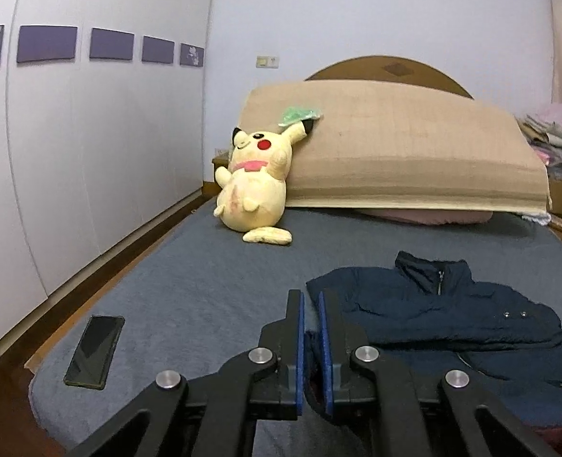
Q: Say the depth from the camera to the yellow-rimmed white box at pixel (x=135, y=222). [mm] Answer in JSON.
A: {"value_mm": null}
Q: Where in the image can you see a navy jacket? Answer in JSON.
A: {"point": [445, 314]}
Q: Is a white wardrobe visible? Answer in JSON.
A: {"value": true}
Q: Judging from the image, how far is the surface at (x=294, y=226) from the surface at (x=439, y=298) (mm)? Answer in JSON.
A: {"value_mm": 435}
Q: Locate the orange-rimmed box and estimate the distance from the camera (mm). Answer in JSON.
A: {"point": null, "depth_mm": null}
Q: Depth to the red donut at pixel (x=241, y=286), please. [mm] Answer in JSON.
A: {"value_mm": null}
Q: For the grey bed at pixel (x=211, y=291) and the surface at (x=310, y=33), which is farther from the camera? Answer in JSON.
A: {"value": "surface at (x=310, y=33)"}
